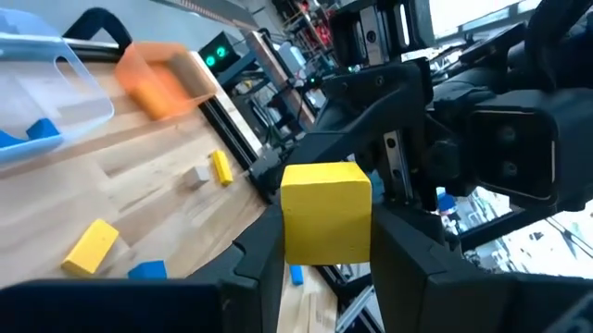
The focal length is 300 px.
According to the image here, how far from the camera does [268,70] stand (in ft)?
5.482

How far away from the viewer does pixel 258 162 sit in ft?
2.509

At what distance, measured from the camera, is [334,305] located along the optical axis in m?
0.763

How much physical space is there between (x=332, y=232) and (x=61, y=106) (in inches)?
17.90

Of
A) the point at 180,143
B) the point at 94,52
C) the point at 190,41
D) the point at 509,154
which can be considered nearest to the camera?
the point at 509,154

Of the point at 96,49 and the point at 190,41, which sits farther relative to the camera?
the point at 190,41

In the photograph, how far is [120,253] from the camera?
0.363 metres

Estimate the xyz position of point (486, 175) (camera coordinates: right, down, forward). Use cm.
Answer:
(10.7, 0.3, 17.0)

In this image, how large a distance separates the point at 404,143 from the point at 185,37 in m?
3.318

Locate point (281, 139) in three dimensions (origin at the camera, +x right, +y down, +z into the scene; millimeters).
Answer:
(-165, -290, 2902)

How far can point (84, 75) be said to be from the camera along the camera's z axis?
1.203 ft

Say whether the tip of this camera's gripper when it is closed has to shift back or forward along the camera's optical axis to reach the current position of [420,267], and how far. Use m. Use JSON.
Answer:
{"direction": "back", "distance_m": 0.045}

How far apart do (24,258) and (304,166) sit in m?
0.321

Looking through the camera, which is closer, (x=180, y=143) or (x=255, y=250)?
(x=255, y=250)

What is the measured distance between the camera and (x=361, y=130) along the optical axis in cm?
16.2

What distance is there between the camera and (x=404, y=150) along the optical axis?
18.3 cm

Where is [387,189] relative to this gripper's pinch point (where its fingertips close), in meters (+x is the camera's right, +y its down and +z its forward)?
(0.048, -0.006, 0.084)

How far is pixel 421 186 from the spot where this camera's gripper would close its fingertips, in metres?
0.099

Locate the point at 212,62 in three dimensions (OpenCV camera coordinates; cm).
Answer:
(-68.2, -85.2, 238.3)

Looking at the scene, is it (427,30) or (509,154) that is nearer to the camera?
(509,154)

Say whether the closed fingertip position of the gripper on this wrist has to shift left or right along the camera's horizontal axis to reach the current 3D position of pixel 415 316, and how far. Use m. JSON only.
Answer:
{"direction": "right", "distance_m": 0.016}

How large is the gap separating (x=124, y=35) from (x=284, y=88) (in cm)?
118.1

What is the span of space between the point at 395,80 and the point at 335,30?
0.060m

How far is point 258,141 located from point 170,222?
18.56 inches

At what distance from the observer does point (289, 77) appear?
5.689 feet

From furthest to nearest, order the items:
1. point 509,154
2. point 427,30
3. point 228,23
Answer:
point 228,23, point 427,30, point 509,154

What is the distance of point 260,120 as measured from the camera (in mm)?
2698
